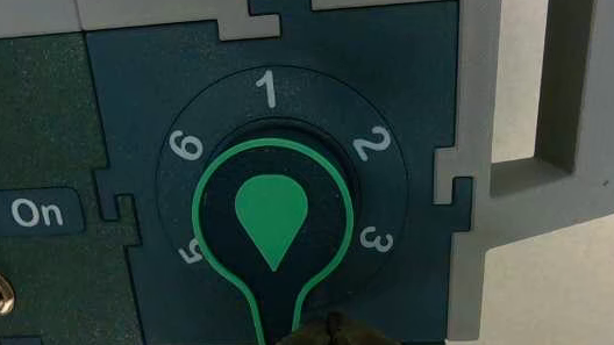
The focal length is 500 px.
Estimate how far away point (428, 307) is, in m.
0.154
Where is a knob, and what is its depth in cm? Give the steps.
Location: (273, 225)
Edges: (233, 146), (315, 287)
Size in pixels = √((315 − 233)² + (287 − 146)²) = 163 px
Actual size ≈ 4.2 cm
Depth = focal length × actual size / size in pixels = 500 × 4.2 / 163 = 12.9 cm
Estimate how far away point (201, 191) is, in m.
0.125
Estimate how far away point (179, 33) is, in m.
0.131
